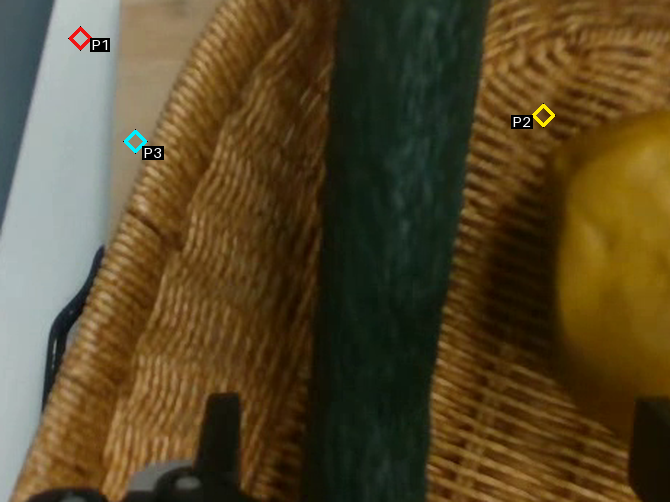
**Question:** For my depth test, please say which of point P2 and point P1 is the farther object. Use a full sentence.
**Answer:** Of point P2 and point P1, the one with the larger depth is point P1.

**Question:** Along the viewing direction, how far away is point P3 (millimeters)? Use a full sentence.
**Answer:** Seen from the camera, point P3 lies at a depth of 324 mm.

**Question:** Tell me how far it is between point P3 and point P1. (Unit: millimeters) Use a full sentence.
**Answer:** Taking depth into account, point P3 and point P1 are 54 mm apart.

